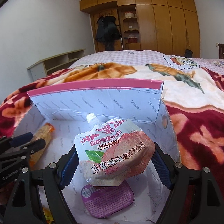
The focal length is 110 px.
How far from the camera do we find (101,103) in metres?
0.17

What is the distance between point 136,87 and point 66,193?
0.581 feet

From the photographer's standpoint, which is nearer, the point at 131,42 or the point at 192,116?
the point at 192,116

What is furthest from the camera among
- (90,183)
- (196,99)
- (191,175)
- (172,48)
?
(172,48)

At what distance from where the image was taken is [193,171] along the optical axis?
57 millimetres

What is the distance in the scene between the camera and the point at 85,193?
95 millimetres

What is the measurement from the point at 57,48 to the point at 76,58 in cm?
48.1

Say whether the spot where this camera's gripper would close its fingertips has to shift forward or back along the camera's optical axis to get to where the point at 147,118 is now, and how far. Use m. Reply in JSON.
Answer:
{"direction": "forward", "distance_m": 0.043}

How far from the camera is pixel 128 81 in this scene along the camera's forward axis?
13.1 centimetres

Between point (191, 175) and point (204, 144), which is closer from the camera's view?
point (191, 175)

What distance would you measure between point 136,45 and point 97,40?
124.2cm

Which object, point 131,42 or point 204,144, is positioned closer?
point 204,144

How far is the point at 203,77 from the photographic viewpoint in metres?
0.36

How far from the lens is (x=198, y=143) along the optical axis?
0.388ft

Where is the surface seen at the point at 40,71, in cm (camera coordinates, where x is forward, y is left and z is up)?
(110.2, 94.6, 53.4)

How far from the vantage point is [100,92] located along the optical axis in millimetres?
153

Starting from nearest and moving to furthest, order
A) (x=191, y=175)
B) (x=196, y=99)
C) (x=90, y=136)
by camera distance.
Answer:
(x=191, y=175) → (x=90, y=136) → (x=196, y=99)

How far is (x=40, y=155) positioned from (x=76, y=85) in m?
0.14

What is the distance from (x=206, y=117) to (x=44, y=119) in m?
0.41

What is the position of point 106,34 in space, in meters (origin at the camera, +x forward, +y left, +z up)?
(2.394, 0.191, 2.165)

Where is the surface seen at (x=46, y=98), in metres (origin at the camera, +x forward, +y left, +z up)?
(0.184, 0.133, 0.029)

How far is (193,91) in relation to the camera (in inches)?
11.39

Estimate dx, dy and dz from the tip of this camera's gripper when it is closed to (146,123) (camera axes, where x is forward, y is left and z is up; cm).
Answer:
(5.4, -5.4, 2.0)

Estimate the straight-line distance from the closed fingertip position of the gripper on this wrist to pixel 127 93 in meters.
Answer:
0.07

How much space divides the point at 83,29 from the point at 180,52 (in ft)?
8.58

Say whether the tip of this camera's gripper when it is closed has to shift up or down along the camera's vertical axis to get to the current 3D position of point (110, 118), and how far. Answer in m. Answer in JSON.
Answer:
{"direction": "up", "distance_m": 0.029}

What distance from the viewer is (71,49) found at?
198.0cm
